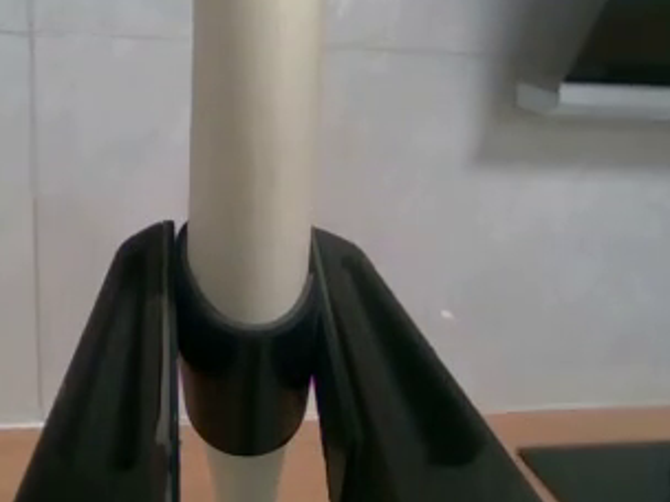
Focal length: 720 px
[request] The spot at pixel (x=576, y=128) farther than the spot at pixel (x=536, y=93) by?
[reply] 13.4 cm
[request] How much distance separates the camera from the spot at pixel (x=525, y=47)?
[reply] 74.6 cm
[request] Would the spot at pixel (x=104, y=166) be farther from the viewpoint than the spot at pixel (x=607, y=188)?
[reply] nope
[request] Depth estimate for the spot at pixel (x=95, y=69), please.
[reply] 61.1 cm
[request] Roughly how far is the spot at pixel (x=536, y=93) from the spot at pixel (x=576, y=128) in the actual scene?
[reply] 15.2 cm
[request] Could you tell me how far apart the spot at pixel (x=95, y=69) and the spot at pixel (x=538, y=362) really are?
[reply] 62.5 cm
[request] Taking depth into account, what's the distance between the spot at pixel (x=104, y=166) and the spot at pixel (x=525, y=47)?
[reply] 42.0 cm
[request] Let me know the depth of the spot at pixel (x=538, y=362).
[reply] 92.7 cm
